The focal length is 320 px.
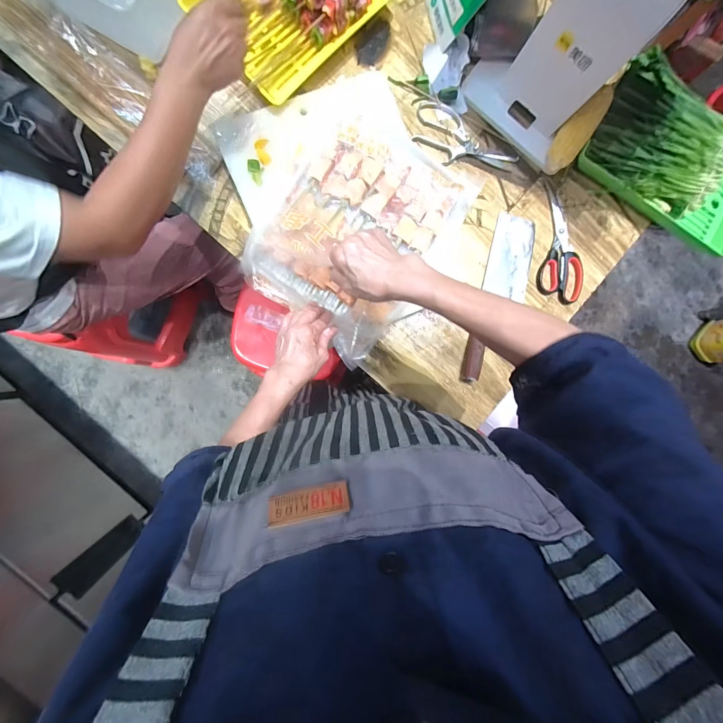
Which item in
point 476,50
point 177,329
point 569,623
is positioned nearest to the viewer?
point 569,623

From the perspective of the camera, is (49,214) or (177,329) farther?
(177,329)

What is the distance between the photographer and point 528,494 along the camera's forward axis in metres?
0.198

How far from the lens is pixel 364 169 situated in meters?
0.507

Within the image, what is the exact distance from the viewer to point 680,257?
1256 mm

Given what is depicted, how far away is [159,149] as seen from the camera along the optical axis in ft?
1.290

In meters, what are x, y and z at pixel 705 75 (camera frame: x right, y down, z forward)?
(1.247, -1.038, 1.164)

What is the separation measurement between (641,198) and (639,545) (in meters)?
0.623

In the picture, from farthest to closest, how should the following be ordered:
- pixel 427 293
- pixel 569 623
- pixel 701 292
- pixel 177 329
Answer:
pixel 701 292 → pixel 177 329 → pixel 427 293 → pixel 569 623

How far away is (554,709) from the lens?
11.9 cm

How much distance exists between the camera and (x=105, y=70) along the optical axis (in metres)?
0.466

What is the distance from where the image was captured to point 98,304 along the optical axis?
0.598m

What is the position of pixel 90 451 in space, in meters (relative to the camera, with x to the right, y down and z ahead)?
(-0.914, 0.304, 1.084)

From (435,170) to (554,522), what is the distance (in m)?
0.539

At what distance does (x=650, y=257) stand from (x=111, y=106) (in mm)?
1720

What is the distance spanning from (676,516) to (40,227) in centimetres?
58.9

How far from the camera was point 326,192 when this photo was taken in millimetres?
498

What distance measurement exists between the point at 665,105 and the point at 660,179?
11.4 cm

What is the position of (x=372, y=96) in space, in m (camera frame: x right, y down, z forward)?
(0.019, -0.436, 0.528)

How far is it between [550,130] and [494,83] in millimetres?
127

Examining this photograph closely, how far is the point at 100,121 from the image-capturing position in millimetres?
496

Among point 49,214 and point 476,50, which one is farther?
point 476,50

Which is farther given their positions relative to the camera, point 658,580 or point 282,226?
point 282,226
